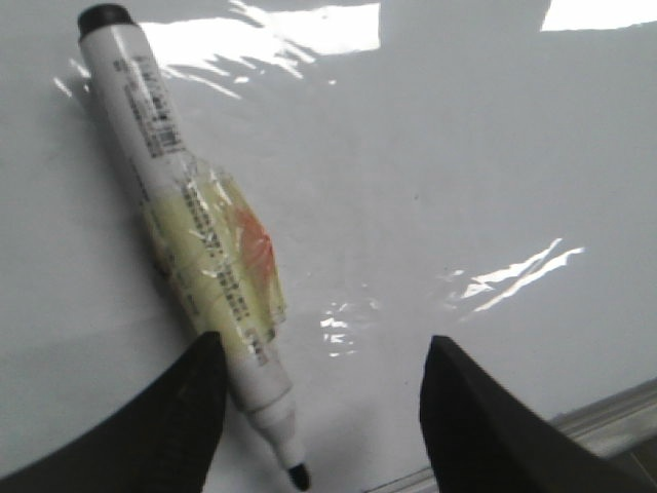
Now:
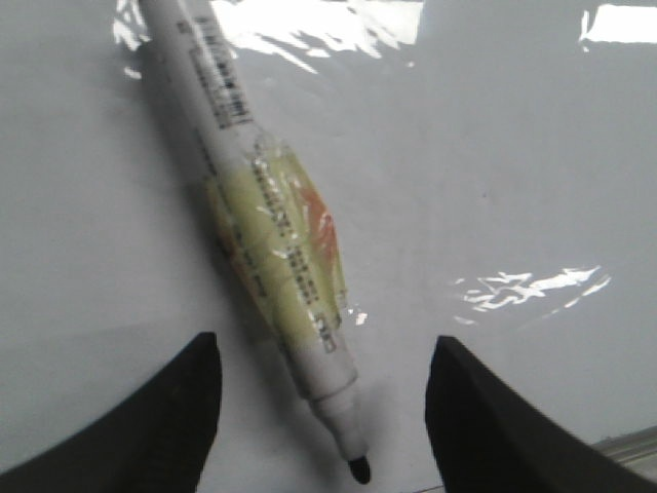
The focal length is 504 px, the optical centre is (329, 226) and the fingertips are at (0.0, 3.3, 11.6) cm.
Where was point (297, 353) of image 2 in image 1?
[230, 368]
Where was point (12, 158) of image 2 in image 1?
out of view
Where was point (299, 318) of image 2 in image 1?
[230, 334]
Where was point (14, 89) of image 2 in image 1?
out of view
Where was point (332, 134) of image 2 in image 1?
[263, 155]
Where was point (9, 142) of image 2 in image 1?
out of view
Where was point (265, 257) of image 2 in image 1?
[196, 277]
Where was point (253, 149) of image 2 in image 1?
[184, 175]
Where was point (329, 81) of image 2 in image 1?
[255, 105]
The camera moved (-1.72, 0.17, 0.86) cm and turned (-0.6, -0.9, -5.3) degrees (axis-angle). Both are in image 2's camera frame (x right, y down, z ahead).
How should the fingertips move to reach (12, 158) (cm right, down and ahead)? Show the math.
Same point in image 1: out of view, so can't triangulate
Estimated depth ≈ 12.4 cm
Right of the camera = (x - centre x) * depth / focal length = (12 - 329) * 12.4 / 504 = -7.8 cm
Down from the camera = (y - centre y) * depth / focal length = (158 - 226) * 12.4 / 504 = -1.7 cm
From the fingertips = (right, down, depth) - fingertips = (-7.8, -1.7, 12.4) - (0.0, 3.3, 11.6) = (-7.8, -5.0, 0.8) cm
Between the fingers? no
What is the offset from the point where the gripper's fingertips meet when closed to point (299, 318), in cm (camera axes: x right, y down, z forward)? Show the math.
Same point in image 1: (230, 334)
Lens distortion: small
With the camera's turn undone = (230, 334) rotated by (0.6, 0.9, 5.3) degrees = (229, 319)
Shift in x = 229 - 299 = -70 px
Pixels from centre = 229 - 329 = -100 px
Depth = (focal length * move right - pixels from centre * move ahead) / shift = (504 * (-1.72) - (-100) * 0.86) / (-70) = (-866.88 - (-86)) / (-70) = -780.88 / (-70) = 11.2 cm
Right of the camera = (x - centre x) * depth / focal length = (299 - 329) * 11.2 / 504 = -0.7 cm
Down from the camera = (y - centre y) * depth / focal length = (318 - 226) * 11.2 / 504 = 2.0 cm
From the fingertips = (right, down, depth) - fingertips = (-0.7, 2.0, 11.2) - (0.0, 3.3, 11.6) = (-0.7, -1.3, -0.4) cm
Between the fingers? maybe
